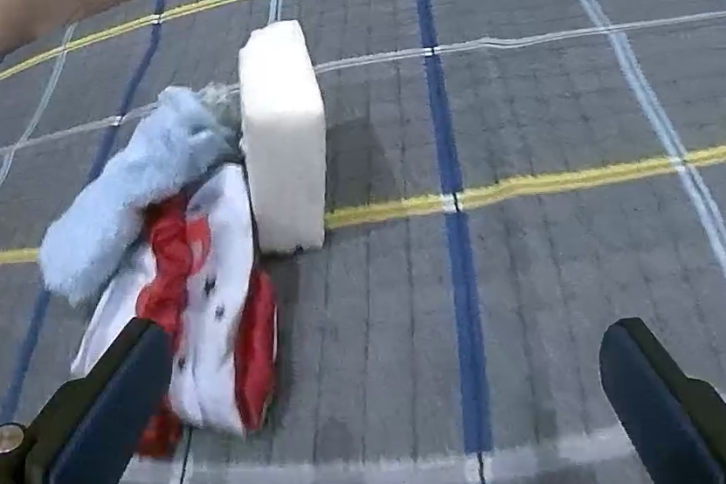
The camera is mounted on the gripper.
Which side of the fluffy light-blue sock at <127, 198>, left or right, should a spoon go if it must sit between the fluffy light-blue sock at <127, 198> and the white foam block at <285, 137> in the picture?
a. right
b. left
a
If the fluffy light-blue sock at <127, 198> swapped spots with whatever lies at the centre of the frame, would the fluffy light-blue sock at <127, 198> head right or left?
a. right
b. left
a
